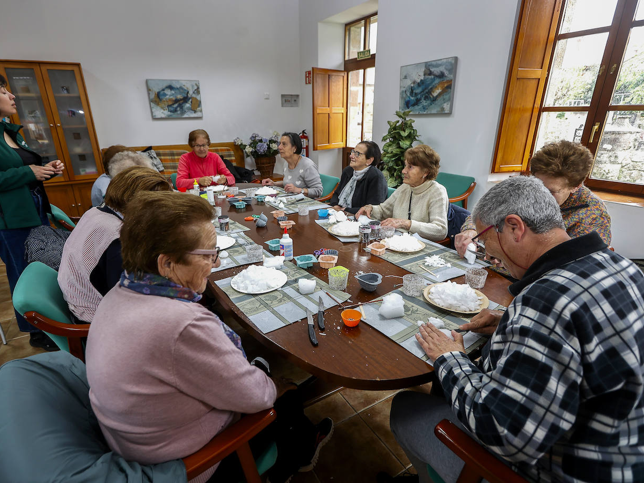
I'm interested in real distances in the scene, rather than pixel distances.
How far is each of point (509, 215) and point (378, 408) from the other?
1346 mm

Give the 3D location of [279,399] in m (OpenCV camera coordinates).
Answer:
(-0.15, 0.56, 1.15)

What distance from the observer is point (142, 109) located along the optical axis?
5.22 meters

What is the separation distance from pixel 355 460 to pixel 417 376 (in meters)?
0.87

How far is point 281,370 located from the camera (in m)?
2.06

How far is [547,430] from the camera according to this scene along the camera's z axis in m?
0.70

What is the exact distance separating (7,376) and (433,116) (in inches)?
172

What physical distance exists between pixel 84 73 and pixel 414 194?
524 centimetres

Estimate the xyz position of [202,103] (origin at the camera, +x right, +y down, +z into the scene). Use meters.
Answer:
(-2.07, -2.41, 5.65)

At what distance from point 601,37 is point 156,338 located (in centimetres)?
404

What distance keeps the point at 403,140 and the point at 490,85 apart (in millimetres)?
1048

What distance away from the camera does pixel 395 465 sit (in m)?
1.50

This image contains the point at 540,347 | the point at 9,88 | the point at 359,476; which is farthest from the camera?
the point at 9,88

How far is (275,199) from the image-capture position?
9.44 ft

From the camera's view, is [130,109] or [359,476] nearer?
[359,476]

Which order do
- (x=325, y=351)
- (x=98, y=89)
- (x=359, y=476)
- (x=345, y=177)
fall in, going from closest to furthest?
(x=325, y=351), (x=359, y=476), (x=345, y=177), (x=98, y=89)

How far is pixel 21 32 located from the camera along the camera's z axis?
4.28 metres

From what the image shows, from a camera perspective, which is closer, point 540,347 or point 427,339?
point 540,347

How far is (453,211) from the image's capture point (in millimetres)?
2505

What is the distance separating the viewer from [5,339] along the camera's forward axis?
2322 millimetres

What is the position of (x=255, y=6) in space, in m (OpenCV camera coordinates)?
(-1.17, -4.10, 5.69)

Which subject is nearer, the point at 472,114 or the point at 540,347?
the point at 540,347

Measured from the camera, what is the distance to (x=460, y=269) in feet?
5.07
